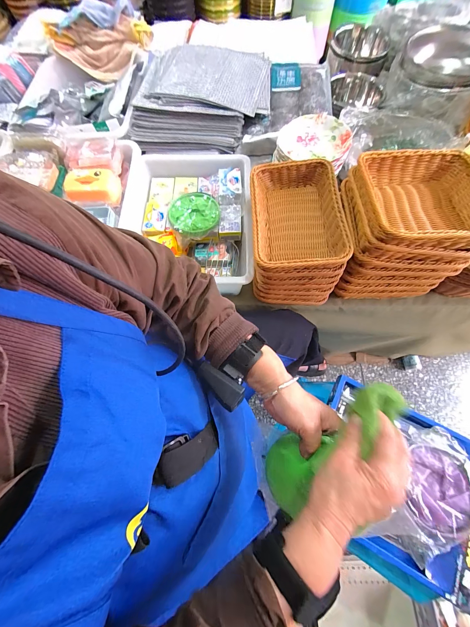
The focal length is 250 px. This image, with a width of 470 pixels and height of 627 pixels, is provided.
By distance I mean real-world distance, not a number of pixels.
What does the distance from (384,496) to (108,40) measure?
1434 millimetres

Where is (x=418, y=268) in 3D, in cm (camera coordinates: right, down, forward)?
(36.8, -9.1, 50.0)

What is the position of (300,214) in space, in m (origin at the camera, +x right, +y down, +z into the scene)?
(0.148, -0.225, 0.566)

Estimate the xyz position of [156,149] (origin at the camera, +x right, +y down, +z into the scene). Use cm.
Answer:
(-22.8, -47.5, 72.9)

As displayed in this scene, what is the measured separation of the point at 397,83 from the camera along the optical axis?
78.4 cm

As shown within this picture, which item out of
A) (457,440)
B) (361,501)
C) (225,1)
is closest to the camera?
(361,501)

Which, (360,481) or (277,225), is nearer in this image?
(360,481)

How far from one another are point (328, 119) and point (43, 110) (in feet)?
2.650

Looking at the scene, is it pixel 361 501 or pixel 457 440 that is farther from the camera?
pixel 457 440

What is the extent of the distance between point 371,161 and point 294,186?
0.543 ft

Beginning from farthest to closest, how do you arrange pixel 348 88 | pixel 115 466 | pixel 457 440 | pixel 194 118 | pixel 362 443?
pixel 348 88 → pixel 194 118 → pixel 457 440 → pixel 362 443 → pixel 115 466

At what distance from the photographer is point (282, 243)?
54.7cm

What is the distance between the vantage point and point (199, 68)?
0.760m

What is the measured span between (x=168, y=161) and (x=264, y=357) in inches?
26.19

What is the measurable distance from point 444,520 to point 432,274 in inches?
17.68

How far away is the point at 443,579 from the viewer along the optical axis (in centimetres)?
41.1

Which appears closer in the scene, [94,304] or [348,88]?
[94,304]

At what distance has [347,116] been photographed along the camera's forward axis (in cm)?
76.4

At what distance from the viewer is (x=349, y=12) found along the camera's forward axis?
54.62 inches

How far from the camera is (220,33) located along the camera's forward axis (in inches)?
38.82

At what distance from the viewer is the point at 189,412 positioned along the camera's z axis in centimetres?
29.7

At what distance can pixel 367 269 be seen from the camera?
1.671 feet

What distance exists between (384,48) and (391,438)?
1.291 metres
